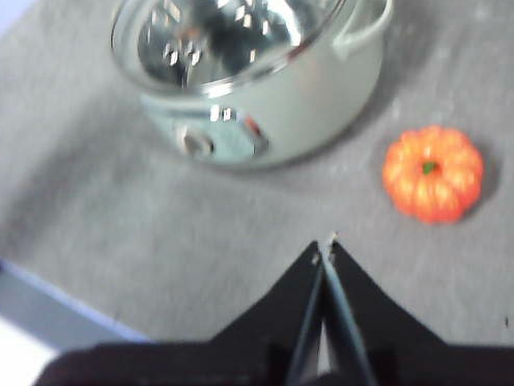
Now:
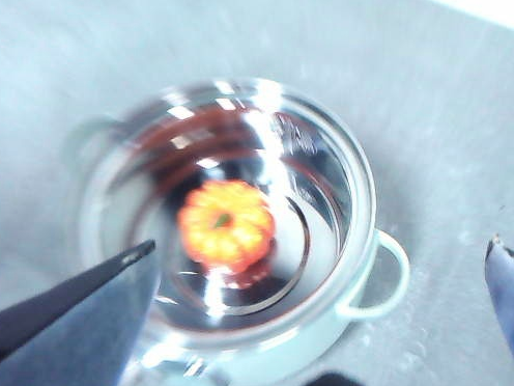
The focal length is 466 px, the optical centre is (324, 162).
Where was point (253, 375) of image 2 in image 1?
[286, 126]
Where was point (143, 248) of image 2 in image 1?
on the gripper
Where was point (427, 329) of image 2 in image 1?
[452, 91]
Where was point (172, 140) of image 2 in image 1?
out of view
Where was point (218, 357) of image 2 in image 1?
[239, 87]
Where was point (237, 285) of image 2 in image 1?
hidden
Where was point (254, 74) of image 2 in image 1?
out of view
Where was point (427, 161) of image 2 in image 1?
out of view
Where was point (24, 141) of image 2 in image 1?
[107, 59]
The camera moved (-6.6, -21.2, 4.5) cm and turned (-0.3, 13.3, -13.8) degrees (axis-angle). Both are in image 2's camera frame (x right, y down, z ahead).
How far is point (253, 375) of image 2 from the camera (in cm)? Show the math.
In image 1: (286, 126)
Lens distortion: small
Corrected for the turn = (286, 126) rotated by (0.3, -13.3, 13.8) degrees = (185, 100)
Parallax in y = 100 - 375 = -275 px
Pixels from centre = 100 - 162 = -62 px
Depth = (focal length · move down - pixels from centre · move ahead) / parallax = (466 · (-21.2) - (-62) · 4.5) / (-275) = (-9879.2 - (-279)) / (-275) = -9600.2 / (-275) = 34.9 cm
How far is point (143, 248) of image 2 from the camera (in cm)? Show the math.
In image 1: it moves with the camera, so can't triangulate
Depth ≈ 11.9 cm
